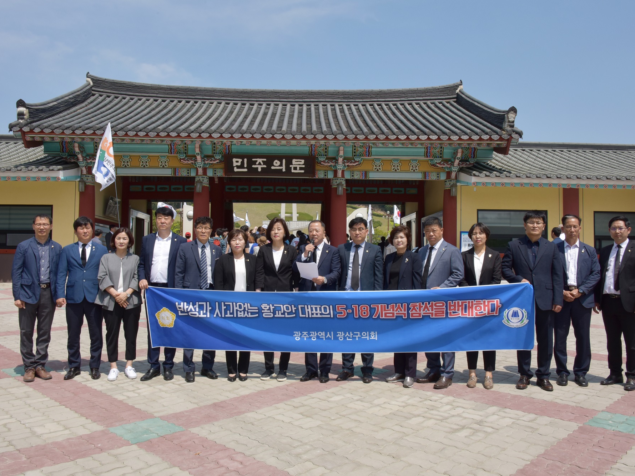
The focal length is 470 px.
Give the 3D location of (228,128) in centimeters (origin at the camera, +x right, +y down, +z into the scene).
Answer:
(-223, -276, 1185)

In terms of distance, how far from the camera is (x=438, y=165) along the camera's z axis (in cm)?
1234

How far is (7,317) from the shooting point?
872 cm

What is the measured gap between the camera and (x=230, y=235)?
5401 mm

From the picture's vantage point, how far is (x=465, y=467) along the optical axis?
313 cm

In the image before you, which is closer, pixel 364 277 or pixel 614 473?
pixel 614 473

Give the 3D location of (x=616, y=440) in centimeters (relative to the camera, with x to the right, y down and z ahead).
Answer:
(226, 153, 358)

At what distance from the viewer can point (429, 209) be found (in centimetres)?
1482

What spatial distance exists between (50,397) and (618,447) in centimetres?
486

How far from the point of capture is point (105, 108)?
13946mm

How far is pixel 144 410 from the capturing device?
4172mm

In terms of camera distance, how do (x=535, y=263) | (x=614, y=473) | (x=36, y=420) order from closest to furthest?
(x=614, y=473)
(x=36, y=420)
(x=535, y=263)

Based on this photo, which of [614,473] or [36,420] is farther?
[36,420]

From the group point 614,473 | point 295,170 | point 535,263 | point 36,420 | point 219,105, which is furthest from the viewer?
point 219,105

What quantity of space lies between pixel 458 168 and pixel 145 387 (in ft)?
32.2

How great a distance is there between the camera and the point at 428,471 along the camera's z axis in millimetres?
3074

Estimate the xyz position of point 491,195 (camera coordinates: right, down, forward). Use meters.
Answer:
(4.81, -1.19, 13.10)

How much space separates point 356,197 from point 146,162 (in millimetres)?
6535

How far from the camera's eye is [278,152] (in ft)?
39.9

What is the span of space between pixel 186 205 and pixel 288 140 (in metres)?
25.2

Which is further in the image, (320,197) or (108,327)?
(320,197)

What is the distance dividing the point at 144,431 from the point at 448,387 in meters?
2.98

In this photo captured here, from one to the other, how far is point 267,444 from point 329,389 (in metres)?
1.47
